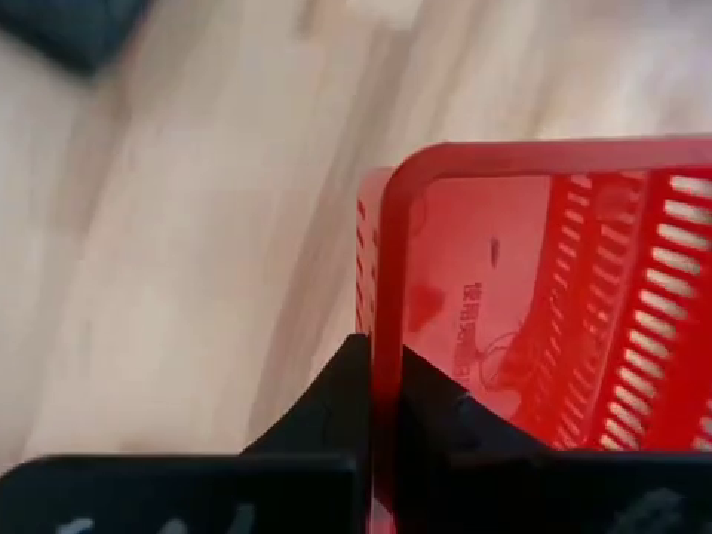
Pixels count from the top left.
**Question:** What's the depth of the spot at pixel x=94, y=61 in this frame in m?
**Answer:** about 0.236 meters

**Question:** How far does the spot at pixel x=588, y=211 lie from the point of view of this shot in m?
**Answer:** about 0.176 meters

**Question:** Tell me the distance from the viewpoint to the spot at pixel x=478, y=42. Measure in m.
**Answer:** about 0.292 meters

